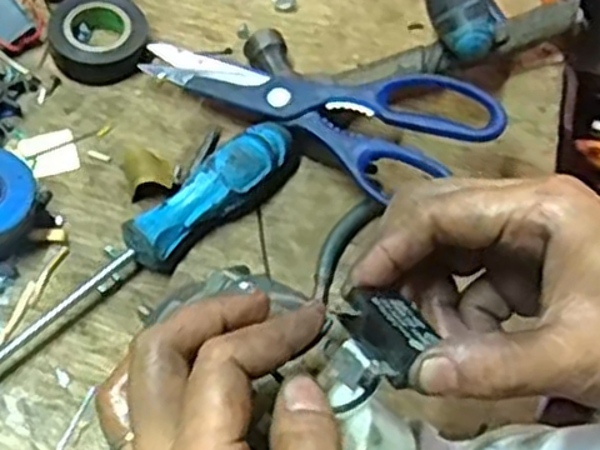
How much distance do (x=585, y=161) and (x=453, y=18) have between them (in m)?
0.374

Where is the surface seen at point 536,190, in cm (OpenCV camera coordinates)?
(7.7, -1.2, 29.6)

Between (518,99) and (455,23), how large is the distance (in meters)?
0.077

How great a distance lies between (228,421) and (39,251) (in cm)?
24.3

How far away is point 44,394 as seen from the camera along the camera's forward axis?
1.434 feet

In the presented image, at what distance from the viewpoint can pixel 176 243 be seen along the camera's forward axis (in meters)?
0.467

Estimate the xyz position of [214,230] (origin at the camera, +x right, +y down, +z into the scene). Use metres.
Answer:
(-0.048, 0.003, 0.486)

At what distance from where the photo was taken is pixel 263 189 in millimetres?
491

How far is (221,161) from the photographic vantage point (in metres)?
0.478

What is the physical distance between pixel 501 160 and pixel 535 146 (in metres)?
0.024

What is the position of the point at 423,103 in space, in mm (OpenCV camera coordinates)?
(76, -77, 549)

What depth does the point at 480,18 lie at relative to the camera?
500mm

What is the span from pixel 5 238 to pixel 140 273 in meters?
0.076

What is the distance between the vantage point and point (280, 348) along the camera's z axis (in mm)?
285

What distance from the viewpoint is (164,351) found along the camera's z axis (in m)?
0.287

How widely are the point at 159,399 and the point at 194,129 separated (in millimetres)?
269

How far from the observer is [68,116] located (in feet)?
1.689

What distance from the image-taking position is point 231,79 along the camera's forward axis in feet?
1.671
